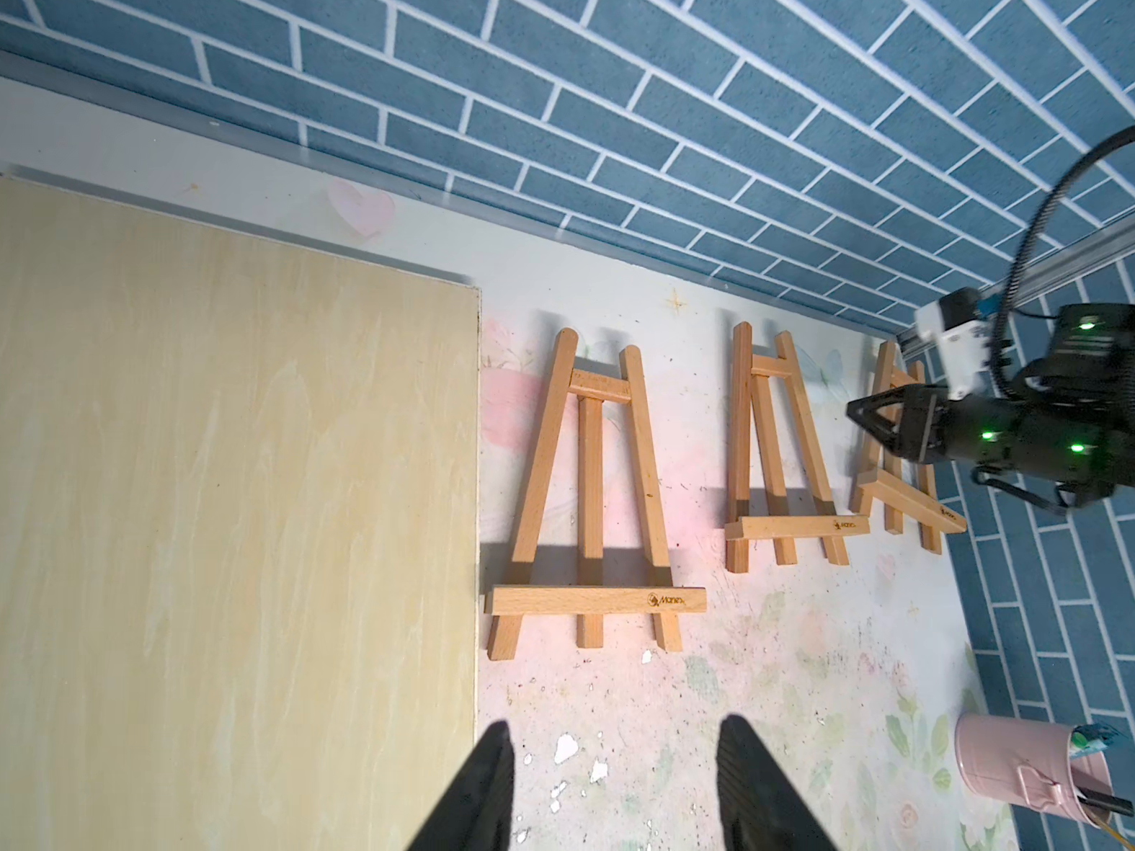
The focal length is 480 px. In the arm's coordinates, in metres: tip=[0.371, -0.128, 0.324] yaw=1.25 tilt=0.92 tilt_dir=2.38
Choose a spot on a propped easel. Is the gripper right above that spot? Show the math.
Propped easel: pixel (592, 600)
Going straight down, the gripper lands at: (408, 659)
Gap right in the picture ≈ 0.128 m
Gap up in the picture ≈ 0.039 m
Picture right, in the arm's axes = (cos(yaw), sin(yaw)) = (cos(1.25), sin(1.25)) = (0.315, 0.949)
Picture up, in the arm's axes = (-sin(yaw), cos(yaw)) = (-0.949, 0.315)
Move = gap right * picture right + gap up * picture up = 0.128 * (0.315, 0.949) + 0.039 * (-0.949, 0.315) = (0.003, 0.134) m
New position = tip + move = (0.371, -0.128) + (0.003, 0.134) = (0.374, 0.006) m
Length of the move = sqrt(0.003^2 + 0.134^2) = 0.134 m
Lined up (within 0.02 m)? 0.134 >= 0.02, so no
